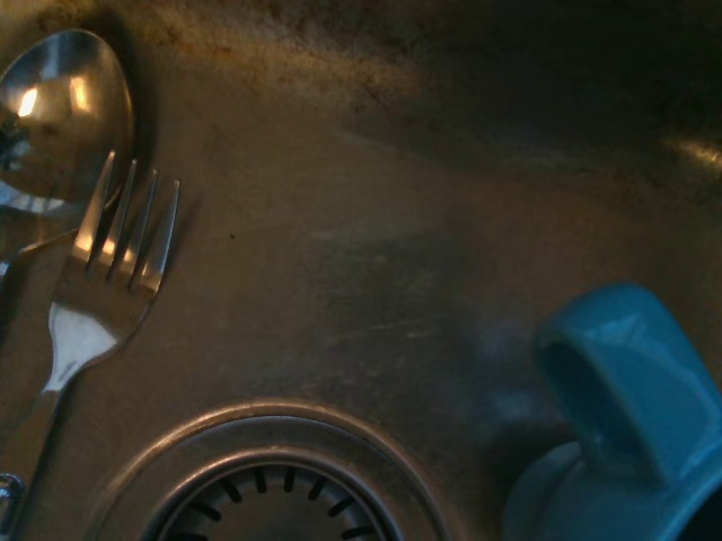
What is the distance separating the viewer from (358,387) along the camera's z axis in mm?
249

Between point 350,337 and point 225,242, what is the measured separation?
60mm

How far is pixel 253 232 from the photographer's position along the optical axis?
257 millimetres

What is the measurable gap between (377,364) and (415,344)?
0.054 ft

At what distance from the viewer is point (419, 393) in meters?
0.250

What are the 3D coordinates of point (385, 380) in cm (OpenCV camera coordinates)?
(0.5, 3.9, 25.0)

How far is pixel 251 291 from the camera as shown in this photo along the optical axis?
254 millimetres

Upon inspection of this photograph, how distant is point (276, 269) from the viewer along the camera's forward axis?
10.06 inches

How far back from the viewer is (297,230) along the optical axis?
0.847ft

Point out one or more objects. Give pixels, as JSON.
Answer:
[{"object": "spoon", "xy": [63, 114]}, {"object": "fork", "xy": [96, 296]}]

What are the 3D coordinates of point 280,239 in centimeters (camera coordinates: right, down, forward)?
(-3.4, -1.3, 25.7)

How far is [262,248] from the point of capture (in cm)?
25.7

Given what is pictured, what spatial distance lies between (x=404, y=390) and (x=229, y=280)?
3.05 inches

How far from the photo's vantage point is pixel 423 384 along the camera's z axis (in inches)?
9.85
